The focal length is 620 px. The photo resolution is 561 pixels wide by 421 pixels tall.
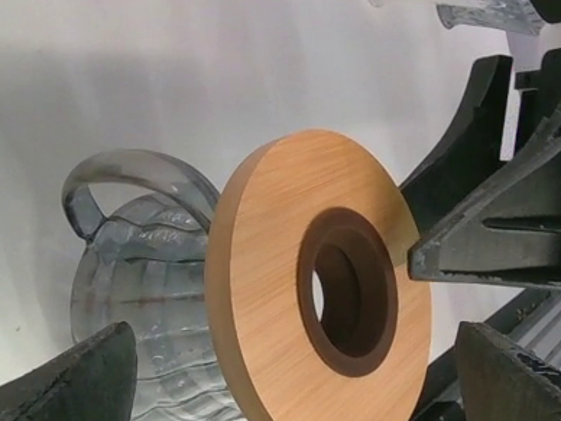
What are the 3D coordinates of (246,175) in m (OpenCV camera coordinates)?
(-0.011, -0.011, 0.199)

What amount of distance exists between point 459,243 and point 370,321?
0.149 feet

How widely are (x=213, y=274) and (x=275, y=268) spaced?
0.072 ft

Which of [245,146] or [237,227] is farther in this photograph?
[245,146]

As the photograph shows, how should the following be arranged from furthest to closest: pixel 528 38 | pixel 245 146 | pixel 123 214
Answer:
pixel 528 38, pixel 245 146, pixel 123 214

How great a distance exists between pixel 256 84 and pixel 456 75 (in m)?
0.299

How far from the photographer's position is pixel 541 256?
24.8 centimetres

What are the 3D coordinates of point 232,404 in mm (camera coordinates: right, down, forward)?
(-19, 75, 235)

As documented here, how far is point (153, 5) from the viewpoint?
1.072ft

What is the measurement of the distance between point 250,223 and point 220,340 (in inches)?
1.45

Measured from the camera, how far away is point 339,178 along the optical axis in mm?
233

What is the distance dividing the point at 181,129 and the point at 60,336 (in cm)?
12.4

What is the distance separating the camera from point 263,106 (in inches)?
14.86

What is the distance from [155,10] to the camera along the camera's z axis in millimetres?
327

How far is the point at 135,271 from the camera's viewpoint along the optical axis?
0.232m

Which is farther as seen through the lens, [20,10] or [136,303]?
[20,10]

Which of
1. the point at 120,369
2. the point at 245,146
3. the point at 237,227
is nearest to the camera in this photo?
the point at 120,369

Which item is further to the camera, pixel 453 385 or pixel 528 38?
pixel 528 38

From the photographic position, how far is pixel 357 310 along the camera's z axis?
0.787 ft

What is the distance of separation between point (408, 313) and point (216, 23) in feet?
0.663

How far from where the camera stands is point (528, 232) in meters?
0.244

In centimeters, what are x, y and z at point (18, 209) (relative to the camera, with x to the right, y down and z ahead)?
(-10.4, 0.0, 25.0)

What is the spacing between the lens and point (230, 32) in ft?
1.207
